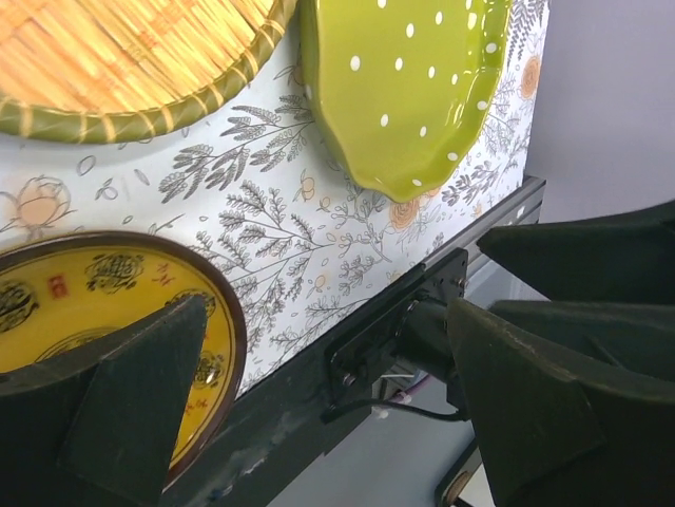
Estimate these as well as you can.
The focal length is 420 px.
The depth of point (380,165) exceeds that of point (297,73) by 5.4 centimeters.
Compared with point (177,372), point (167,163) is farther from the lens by 5.7 centimeters.
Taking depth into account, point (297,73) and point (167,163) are 8.3 centimeters apart.
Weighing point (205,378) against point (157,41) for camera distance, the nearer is point (157,41).
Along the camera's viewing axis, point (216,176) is 19.9 centimeters out.
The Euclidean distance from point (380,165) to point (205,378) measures 16.6 centimeters.
